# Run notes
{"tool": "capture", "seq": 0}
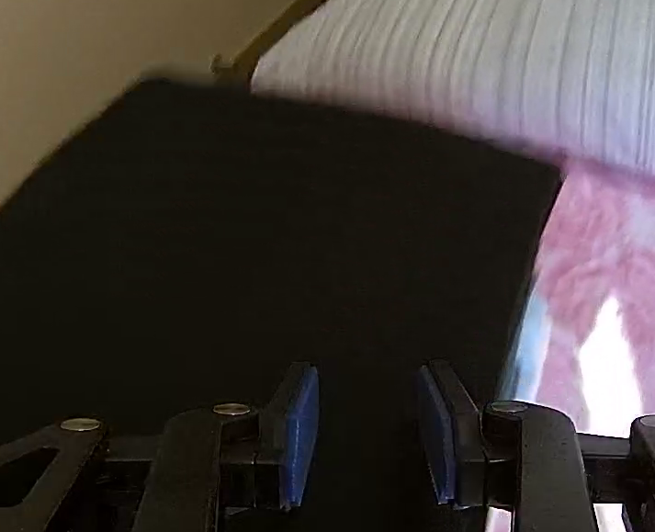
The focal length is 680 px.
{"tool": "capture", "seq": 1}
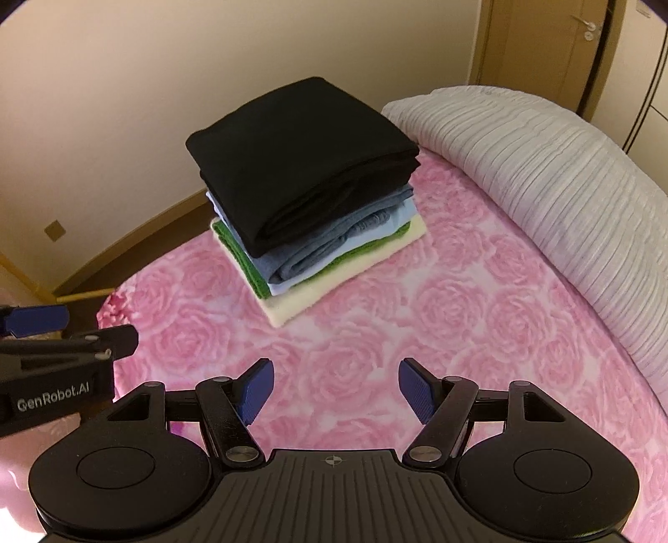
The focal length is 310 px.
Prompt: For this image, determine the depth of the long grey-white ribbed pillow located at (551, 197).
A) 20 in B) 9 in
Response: A

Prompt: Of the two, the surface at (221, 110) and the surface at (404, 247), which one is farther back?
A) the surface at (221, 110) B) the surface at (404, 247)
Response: A

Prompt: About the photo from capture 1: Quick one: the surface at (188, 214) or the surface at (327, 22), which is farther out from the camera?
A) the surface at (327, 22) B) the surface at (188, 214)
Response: B

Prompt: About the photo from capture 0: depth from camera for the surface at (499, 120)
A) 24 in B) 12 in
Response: A

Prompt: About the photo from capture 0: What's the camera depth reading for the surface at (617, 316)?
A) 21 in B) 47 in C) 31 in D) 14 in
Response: A

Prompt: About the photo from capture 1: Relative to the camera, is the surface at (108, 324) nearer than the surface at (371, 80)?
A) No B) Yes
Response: B

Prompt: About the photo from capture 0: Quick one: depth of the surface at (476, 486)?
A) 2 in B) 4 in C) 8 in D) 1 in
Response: B

